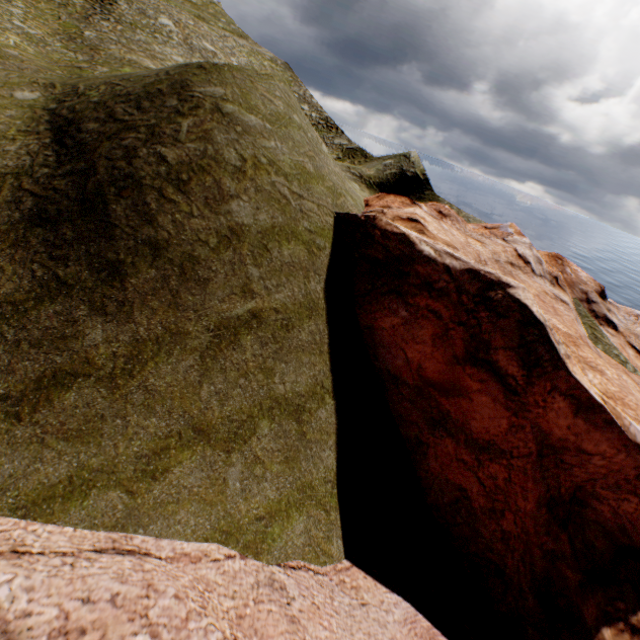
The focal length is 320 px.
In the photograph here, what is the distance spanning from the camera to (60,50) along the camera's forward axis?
2537cm

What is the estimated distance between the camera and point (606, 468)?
12.6 m

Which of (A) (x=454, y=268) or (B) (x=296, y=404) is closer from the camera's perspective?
(B) (x=296, y=404)

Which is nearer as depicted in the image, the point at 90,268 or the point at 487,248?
the point at 90,268

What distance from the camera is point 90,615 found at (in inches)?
284

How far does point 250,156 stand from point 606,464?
780 inches

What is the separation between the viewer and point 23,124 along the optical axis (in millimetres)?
15319

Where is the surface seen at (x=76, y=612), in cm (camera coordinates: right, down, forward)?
(-539, 646, 715)

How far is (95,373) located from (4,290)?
14.6 ft

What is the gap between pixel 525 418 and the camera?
13.2 meters

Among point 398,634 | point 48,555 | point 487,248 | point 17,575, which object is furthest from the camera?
point 487,248

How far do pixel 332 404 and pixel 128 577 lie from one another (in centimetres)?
865

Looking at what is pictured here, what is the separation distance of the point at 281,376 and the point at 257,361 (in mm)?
1165

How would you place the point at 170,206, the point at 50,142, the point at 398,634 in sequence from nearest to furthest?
the point at 398,634 < the point at 170,206 < the point at 50,142

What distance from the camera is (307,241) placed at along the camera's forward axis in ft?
52.5

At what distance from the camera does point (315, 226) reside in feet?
54.4

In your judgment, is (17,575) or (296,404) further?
(296,404)

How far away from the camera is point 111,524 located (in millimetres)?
9223

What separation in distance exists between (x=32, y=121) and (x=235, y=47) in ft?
129

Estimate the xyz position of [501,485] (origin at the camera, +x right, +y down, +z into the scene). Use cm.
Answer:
(744, 678, 1326)

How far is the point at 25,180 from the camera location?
13202 millimetres

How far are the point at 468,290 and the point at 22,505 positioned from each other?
56.2 ft

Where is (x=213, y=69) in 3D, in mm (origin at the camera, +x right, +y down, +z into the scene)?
(-5586, -13084, 16937)
